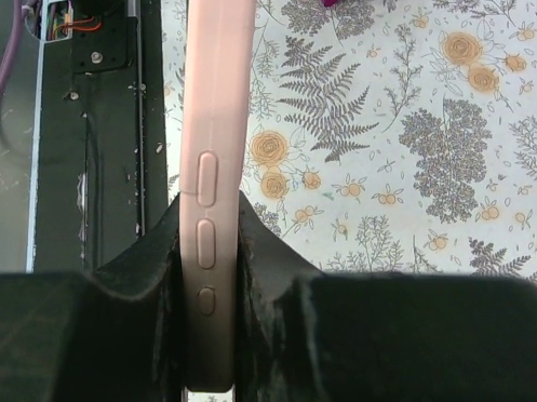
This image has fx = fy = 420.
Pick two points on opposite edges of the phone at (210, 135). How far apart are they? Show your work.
Real span ~ 1.2 cm
Endpoints: (182, 134), (245, 138)
Span in pixels = sqrt((245 - 182)**2 + (138 - 134)**2) = 63 px
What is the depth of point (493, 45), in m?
0.456
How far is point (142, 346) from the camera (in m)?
0.055
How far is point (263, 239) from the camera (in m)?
0.097
